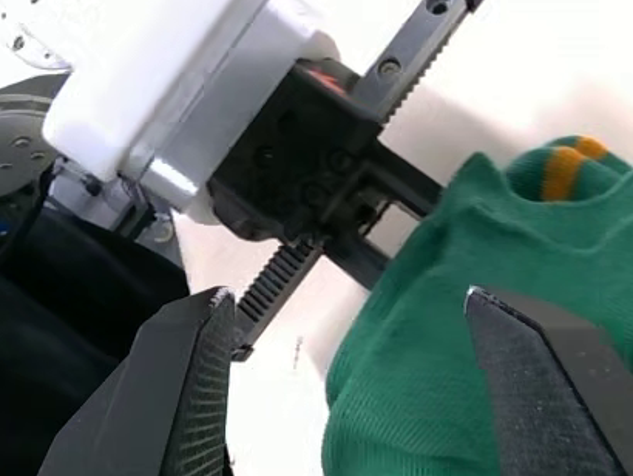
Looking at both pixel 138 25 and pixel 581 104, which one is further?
pixel 581 104

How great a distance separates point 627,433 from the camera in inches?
2.42

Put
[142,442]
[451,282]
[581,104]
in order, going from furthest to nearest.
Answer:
[581,104] → [451,282] → [142,442]

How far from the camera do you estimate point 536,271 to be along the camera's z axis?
0.149m

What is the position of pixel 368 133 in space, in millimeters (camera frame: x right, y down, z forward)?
(12, -25, 146)

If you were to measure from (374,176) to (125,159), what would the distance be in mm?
66

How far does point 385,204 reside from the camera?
0.563 ft

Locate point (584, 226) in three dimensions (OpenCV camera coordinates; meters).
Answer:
(0.066, -0.003, 0.151)

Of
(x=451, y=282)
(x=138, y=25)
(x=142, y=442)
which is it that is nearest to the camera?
(x=142, y=442)

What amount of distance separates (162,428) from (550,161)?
0.145 metres

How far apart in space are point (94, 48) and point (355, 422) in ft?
0.342

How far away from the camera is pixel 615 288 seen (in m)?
0.138

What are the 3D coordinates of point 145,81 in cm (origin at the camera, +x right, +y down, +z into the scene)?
(-3.2, -2.9, 11.2)

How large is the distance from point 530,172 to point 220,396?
0.412ft

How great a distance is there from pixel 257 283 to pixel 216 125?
0.062m

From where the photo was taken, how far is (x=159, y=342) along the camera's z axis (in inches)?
2.95

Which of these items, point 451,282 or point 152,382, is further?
point 451,282

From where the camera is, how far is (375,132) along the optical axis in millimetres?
147

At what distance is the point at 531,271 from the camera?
0.149 m

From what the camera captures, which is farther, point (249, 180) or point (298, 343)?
point (298, 343)

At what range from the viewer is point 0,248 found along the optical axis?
27.4 centimetres

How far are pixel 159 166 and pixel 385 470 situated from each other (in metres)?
0.091

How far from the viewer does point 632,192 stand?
0.479 ft
